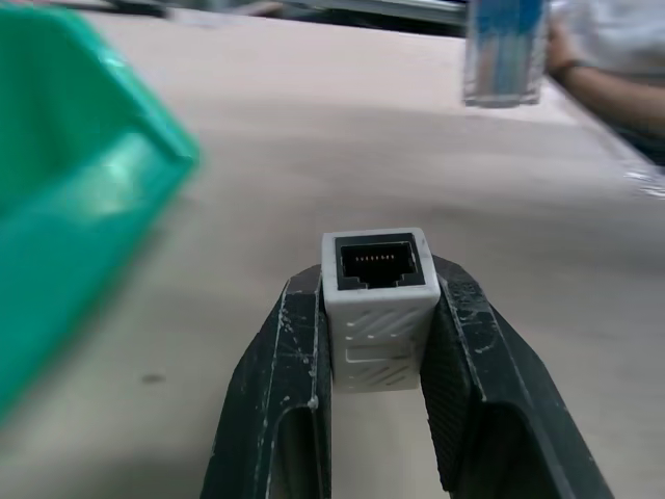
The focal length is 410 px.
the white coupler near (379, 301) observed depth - 73 millimeters
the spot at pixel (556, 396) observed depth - 59 millimeters
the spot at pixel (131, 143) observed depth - 135 millimeters
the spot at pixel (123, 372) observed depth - 106 millimeters
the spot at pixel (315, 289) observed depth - 77 millimeters
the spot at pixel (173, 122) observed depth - 152 millimeters
